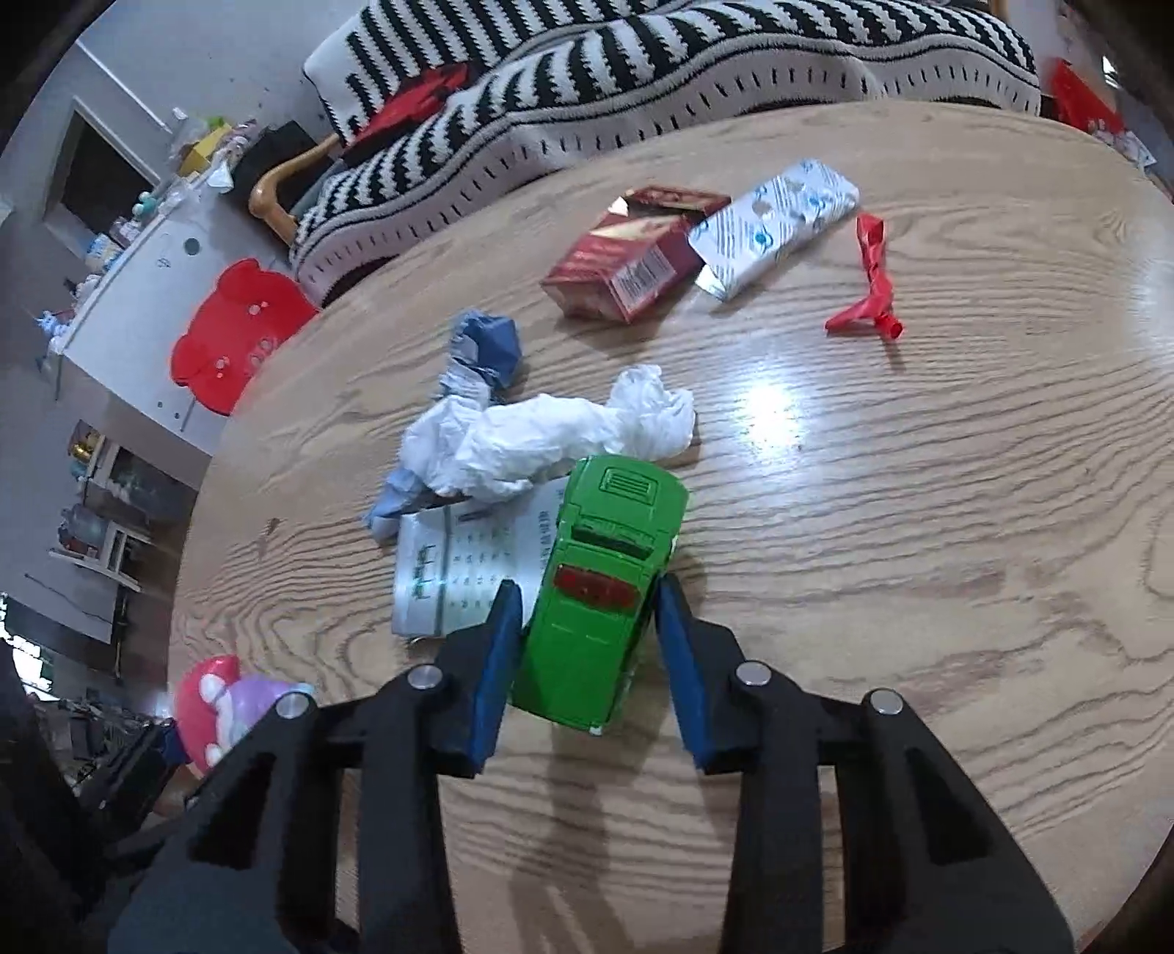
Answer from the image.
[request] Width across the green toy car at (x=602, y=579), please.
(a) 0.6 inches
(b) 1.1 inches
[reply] b
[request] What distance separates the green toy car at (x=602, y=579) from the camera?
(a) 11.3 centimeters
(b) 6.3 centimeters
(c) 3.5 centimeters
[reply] a
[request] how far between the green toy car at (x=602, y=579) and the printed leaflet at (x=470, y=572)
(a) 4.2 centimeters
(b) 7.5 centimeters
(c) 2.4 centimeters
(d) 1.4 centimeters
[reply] b
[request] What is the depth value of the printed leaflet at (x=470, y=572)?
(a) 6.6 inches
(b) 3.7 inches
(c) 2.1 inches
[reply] a
